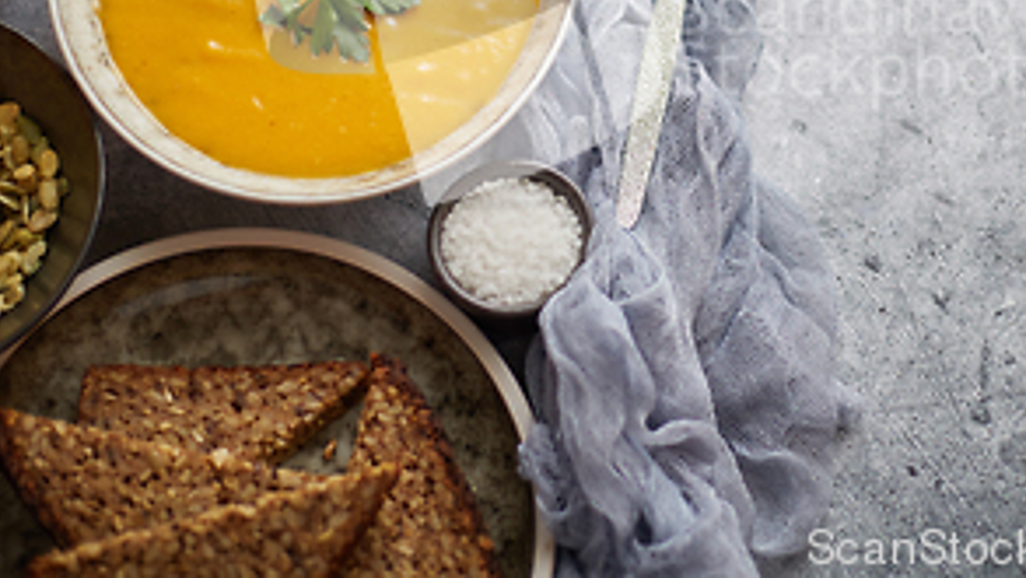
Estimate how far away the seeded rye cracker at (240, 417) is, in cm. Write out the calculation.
Edge pixels: (80, 394), (363, 388)
Actual size ~ 11.8 cm
Apparent size = sqrt((363 - 80)**2 + (394 - 388)**2) = 283 px
Focal length ~ 2190 px
Distance = focal length * actual size / apparent size = 2190 * 11.8 / 283 = 91.3 cm
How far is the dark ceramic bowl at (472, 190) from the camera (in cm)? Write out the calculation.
Edge pixels: (426, 236), (590, 236)
Actual size ~ 6.9 cm
Apparent size = 590 - 426 = 164 px
Distance = focal length * actual size / apparent size = 2190 * 6.9 / 164 = 92.1 cm
